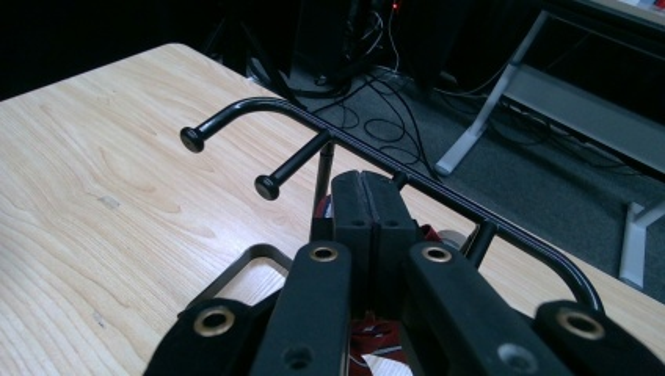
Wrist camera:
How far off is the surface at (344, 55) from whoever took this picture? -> 166.6 centimeters
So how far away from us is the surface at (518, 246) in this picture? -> 14.8 centimeters
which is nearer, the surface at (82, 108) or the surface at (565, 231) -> The surface at (82, 108)
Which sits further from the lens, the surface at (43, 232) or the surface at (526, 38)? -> The surface at (526, 38)
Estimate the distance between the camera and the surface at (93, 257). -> 30.9 centimeters
